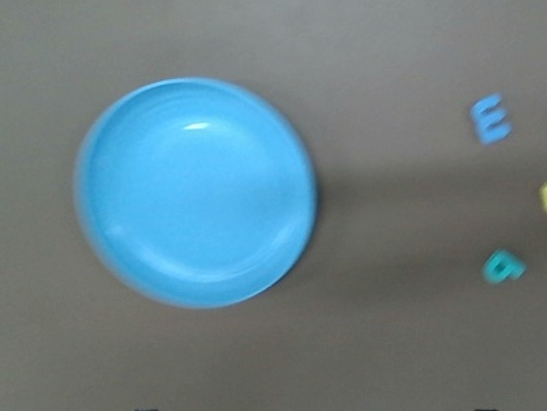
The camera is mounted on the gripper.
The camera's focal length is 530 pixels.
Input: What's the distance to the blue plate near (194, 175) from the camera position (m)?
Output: Around 0.463 meters.
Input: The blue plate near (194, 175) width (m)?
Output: Around 0.202 meters.
